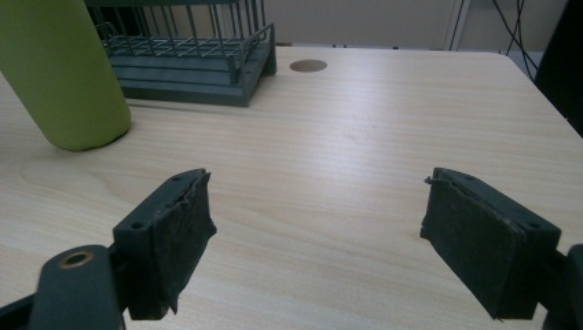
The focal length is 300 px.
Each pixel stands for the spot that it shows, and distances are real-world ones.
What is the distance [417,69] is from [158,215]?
1.230ft

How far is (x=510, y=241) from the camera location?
0.06 meters

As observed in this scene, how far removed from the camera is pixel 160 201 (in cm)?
7.5

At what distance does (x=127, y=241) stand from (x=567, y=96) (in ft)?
4.68

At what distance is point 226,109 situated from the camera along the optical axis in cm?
30.6

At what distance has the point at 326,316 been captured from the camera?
0.441 ft

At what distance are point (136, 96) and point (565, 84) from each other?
134.7 cm

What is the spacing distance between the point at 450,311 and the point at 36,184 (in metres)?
0.28

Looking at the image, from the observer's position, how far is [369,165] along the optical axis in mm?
221

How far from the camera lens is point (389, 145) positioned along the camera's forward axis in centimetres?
24.2

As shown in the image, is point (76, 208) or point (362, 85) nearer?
point (76, 208)

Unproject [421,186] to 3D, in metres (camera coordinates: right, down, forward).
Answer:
(0.089, 0.014, 0.201)

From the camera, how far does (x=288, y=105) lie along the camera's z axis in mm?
305

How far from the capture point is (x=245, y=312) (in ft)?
0.45

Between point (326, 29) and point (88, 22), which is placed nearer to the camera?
point (88, 22)

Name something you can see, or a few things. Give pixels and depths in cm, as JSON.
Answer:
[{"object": "basket", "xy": [200, 62], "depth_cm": 33.8}]

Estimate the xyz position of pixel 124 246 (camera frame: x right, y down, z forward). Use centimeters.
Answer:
(-3.6, 1.7, 6.4)

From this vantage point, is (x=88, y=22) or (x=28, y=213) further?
(x=88, y=22)
